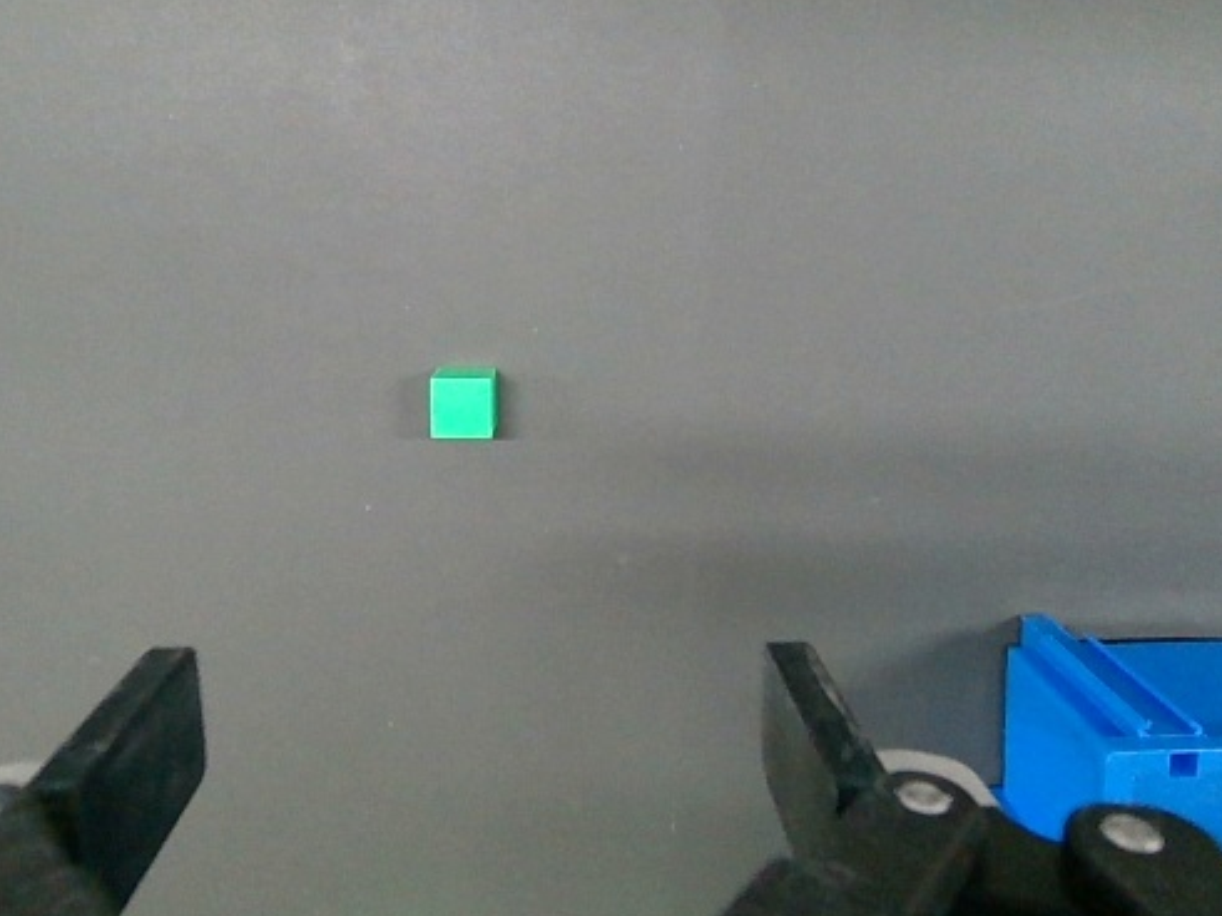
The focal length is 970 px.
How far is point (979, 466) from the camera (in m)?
0.575
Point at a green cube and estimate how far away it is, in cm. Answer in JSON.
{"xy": [464, 406], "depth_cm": 55.2}
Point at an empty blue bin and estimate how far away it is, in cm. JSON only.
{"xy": [1133, 698], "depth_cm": 49.3}
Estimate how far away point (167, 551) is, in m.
0.591
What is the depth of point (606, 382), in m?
0.572
